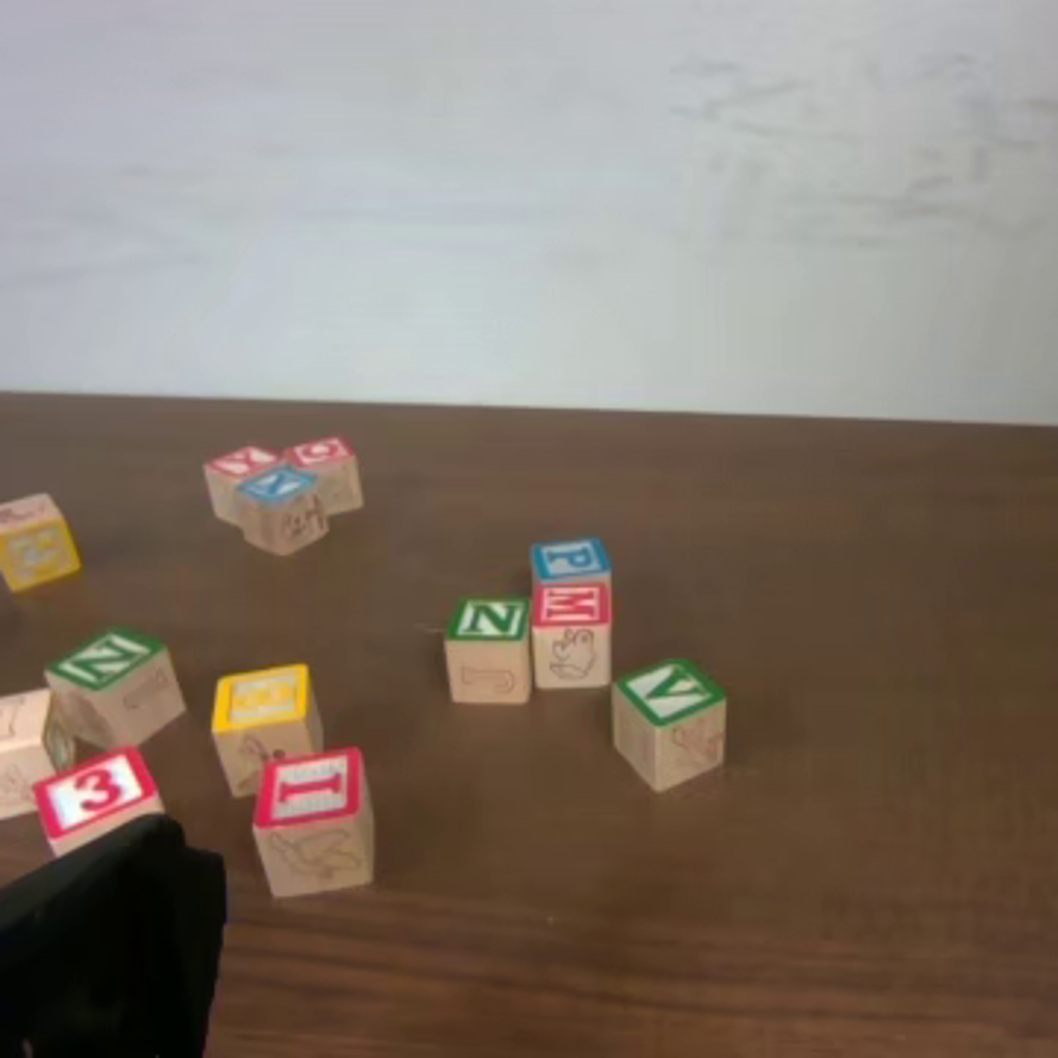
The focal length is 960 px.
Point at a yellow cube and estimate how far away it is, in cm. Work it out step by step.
Pixel: (27, 530)
Edges: (15, 501), (44, 581)
Size in the image = √((44 - 15)² + (581 - 501)²) = 85 px
Physical size ≈ 4.0 cm
Depth = focal length × physical size / size in the image = 960 × 4.0 / 85 = 45.2 cm
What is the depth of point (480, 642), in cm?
36.1
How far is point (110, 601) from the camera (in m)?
0.432
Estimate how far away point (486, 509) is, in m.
0.509
